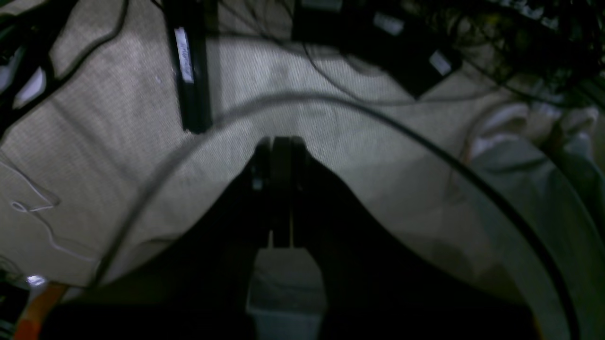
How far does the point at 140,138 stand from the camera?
0.186 meters

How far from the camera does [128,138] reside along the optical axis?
18.5cm

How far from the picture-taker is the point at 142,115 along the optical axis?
0.176 metres
